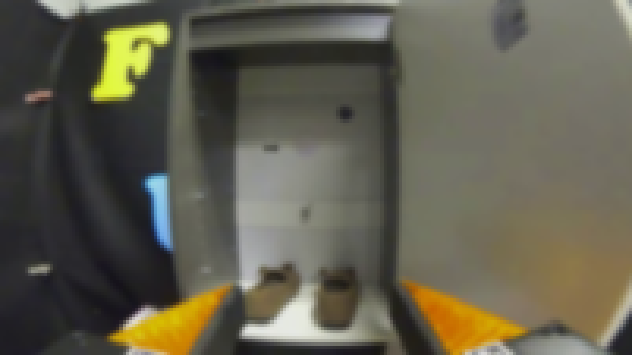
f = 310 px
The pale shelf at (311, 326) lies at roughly 0.485 m from the camera.
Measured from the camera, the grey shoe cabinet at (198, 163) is 0.507 m away.
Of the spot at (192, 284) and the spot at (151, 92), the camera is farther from the spot at (151, 92).
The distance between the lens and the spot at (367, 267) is 0.690 m.
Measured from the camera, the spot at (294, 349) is 0.646 m away.
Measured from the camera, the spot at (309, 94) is 0.684 m away.
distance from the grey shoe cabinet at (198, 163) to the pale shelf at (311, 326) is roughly 0.384 m
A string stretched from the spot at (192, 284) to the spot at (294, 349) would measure 0.378 m.
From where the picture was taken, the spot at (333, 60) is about 0.582 m away.
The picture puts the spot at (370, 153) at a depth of 0.678 m.
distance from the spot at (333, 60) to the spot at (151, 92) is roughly 0.644 m
